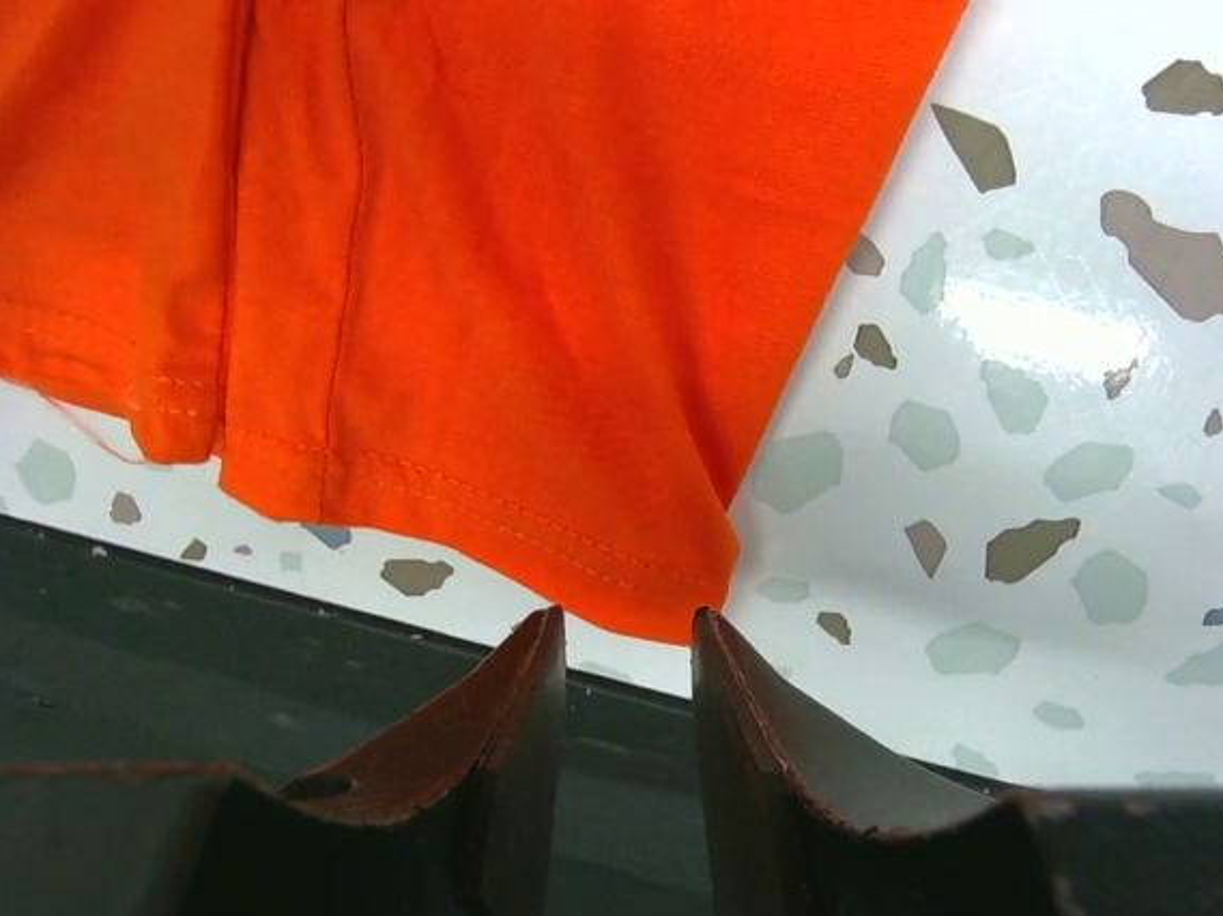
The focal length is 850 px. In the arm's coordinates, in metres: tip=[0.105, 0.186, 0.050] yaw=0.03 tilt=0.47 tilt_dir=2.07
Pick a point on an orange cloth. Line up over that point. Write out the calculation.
Orange cloth: pixel (476, 269)
Going straight down, the gripper lands at: (665, 540)
Offset right in the picture ≈ -0.038 m
Offset up in the picture ≈ 0.055 m
Picture right, in the arm's axes = (cos(yaw), sin(yaw)) = (cos(0.03), sin(0.03)) = (1.000, 0.030)
Picture up, in the arm's axes = (-sin(yaw), cos(yaw)) = (-0.030, 1.000)
Move = offset right * picture right + offset up * picture up = -0.038 * (1.000, 0.030) + 0.055 * (-0.030, 1.000) = (-0.040, 0.054) m
Goal = tip + move = (0.105, 0.186) + (-0.040, 0.054) = (0.065, 0.240) m
Length of the move = sqrt((-0.040)^2 + 0.054^2) = 0.067 m
Lined up before the move (within 0.02 m)? 0.067 >= 0.02, so no
